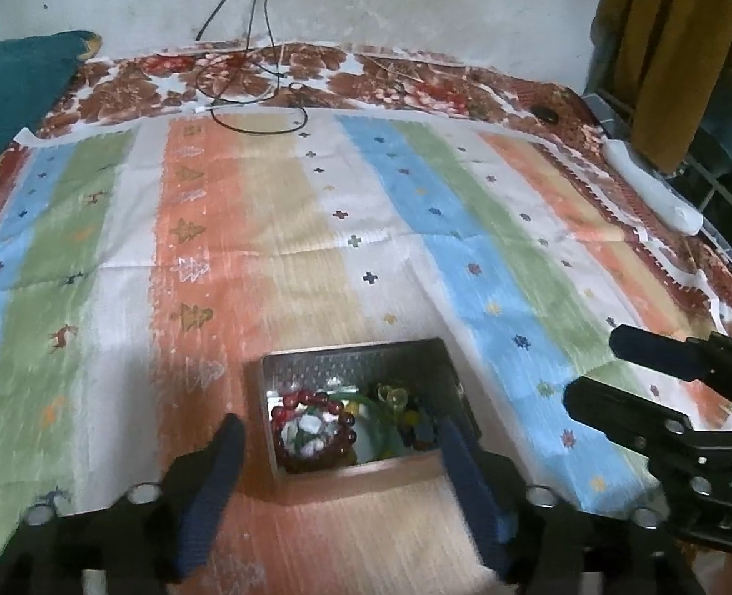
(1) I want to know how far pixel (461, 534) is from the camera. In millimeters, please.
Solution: 241 millimeters
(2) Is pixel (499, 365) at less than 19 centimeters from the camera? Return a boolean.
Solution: False
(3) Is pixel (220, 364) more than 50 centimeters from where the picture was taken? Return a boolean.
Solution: False
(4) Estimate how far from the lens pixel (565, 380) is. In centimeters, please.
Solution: 37.0 centimeters
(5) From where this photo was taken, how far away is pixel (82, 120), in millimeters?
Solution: 561 millimeters
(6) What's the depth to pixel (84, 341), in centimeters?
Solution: 28.1 centimeters
